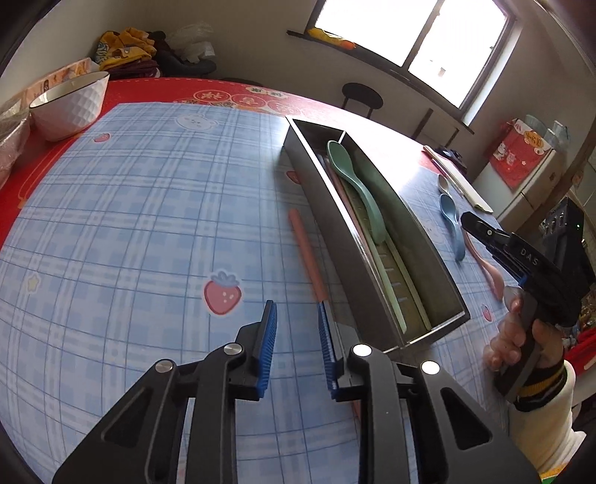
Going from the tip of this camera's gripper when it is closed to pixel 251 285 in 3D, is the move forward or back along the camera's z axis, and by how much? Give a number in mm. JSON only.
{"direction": "forward", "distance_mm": 22}

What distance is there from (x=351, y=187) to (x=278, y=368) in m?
0.216

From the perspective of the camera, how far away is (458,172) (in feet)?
1.980

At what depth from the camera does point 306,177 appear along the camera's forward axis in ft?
0.747

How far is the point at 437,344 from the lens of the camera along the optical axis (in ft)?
0.554

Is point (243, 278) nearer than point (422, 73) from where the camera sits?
Yes

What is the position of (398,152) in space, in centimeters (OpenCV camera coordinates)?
(23.3, -21.9, 45.7)

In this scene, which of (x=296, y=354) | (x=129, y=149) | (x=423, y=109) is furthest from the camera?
(x=423, y=109)

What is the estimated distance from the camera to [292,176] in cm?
24.7

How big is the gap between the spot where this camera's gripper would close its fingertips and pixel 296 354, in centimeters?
3.2

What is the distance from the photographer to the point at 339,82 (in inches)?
40.29

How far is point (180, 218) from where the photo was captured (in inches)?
6.49

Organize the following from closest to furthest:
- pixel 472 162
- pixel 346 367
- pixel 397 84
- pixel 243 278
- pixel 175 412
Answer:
pixel 175 412
pixel 346 367
pixel 243 278
pixel 397 84
pixel 472 162

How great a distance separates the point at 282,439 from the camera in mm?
96

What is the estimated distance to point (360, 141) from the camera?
40.3 centimetres

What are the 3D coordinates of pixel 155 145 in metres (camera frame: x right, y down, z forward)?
(-0.163, -0.118, 0.209)

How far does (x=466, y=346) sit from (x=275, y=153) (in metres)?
0.316

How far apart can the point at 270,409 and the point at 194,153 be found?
248 millimetres

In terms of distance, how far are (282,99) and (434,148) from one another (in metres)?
1.536

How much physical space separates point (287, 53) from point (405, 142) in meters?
0.847

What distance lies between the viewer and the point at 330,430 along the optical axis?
105 millimetres

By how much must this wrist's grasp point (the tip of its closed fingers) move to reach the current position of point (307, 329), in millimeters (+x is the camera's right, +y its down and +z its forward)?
(8, 20, 15)

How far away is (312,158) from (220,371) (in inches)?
7.65

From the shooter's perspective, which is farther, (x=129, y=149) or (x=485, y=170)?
(x=485, y=170)

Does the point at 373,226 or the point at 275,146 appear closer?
the point at 373,226

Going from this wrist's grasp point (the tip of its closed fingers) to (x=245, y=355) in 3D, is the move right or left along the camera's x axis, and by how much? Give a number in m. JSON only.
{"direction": "left", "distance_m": 0.018}

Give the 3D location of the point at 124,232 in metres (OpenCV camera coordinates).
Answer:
(-0.131, -0.012, 0.139)
